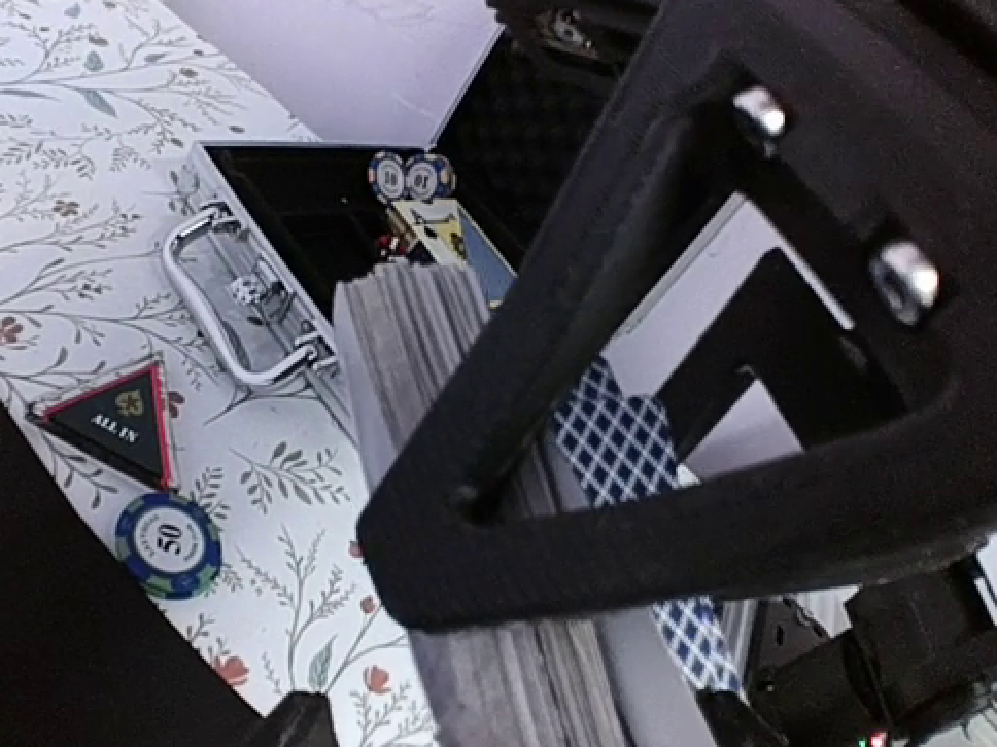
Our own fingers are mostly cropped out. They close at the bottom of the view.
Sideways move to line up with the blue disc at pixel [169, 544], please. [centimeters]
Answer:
Left: 12.1 cm.
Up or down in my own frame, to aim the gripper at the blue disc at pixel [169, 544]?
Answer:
Down.
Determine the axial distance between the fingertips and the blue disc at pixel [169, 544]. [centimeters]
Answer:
Approximately 11.3 cm.
